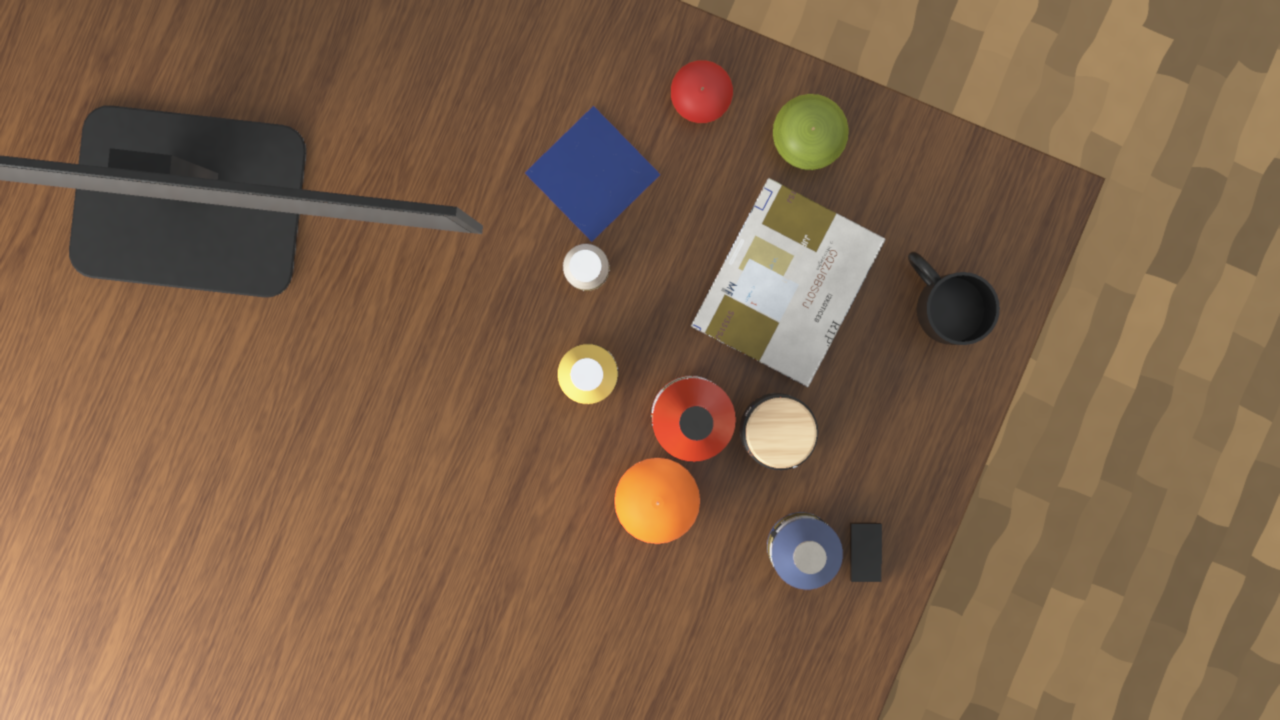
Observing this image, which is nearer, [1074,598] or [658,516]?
[658,516]

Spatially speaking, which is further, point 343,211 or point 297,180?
point 297,180

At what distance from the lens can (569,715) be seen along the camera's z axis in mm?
2736

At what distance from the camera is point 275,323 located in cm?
273.3

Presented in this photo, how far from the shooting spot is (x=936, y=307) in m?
2.729

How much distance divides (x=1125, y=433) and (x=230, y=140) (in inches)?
50.48

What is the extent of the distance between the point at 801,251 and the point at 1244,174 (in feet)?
3.167

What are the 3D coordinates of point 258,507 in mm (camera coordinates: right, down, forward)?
(-375, 145, 2734)

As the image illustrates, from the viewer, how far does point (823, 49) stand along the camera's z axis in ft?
11.336

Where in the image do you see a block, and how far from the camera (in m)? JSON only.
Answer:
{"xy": [865, 552], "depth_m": 2.715}

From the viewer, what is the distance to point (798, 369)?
106.55 inches

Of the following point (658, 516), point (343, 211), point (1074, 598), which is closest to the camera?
point (343, 211)

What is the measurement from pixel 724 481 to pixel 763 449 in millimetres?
118

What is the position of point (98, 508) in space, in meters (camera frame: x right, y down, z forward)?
(-0.532, 0.146, 2.734)

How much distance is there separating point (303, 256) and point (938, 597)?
1.086 metres

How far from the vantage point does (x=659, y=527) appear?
2.664 m

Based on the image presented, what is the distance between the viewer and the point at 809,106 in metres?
2.670

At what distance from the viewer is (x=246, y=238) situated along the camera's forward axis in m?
2.722
